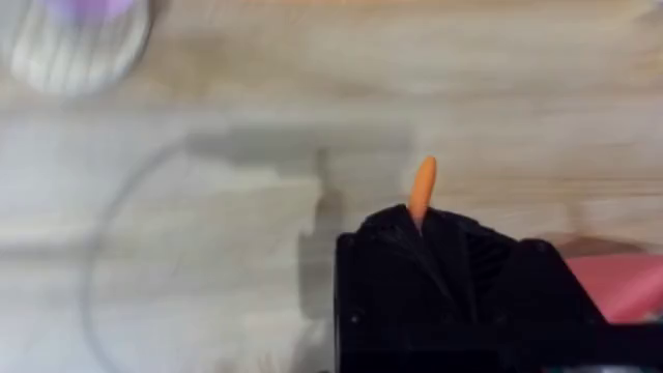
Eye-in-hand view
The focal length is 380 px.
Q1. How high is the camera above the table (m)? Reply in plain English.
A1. It's 0.28 m up.

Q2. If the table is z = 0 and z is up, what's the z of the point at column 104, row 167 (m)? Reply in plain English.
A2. Its height is 0.00 m.

